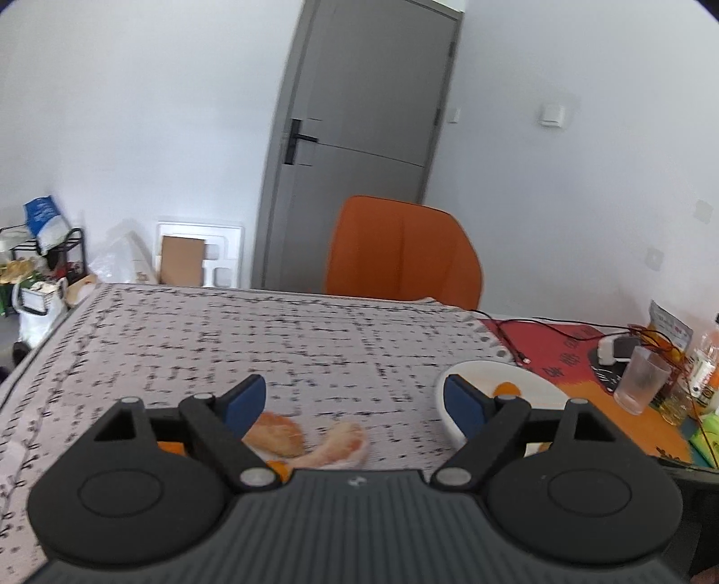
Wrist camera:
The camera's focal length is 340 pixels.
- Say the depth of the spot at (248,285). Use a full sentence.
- From the viewpoint of this photo, the spot at (248,285) is 1.742 m away.
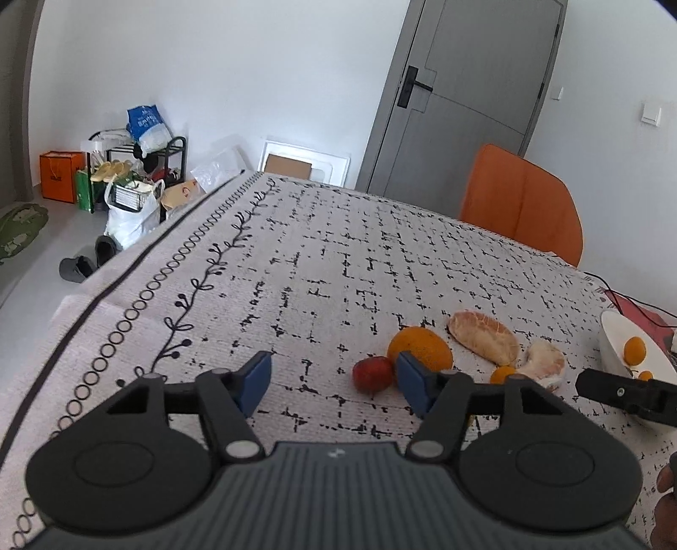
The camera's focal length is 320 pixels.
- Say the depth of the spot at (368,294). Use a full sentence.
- From the viewpoint of this photo, the spot at (368,294) is 0.254 m away.
